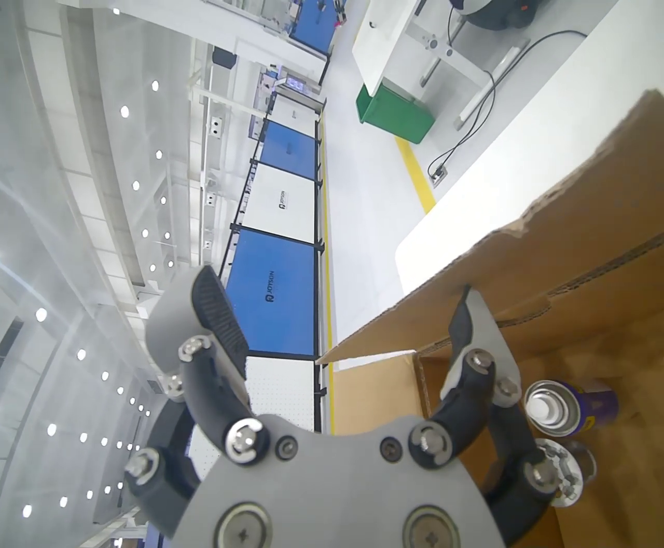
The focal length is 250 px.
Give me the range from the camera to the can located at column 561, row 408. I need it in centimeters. 18.2 centimeters
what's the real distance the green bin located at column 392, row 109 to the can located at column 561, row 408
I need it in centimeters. 176.4 centimeters
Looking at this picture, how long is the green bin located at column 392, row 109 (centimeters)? 54.1 centimeters
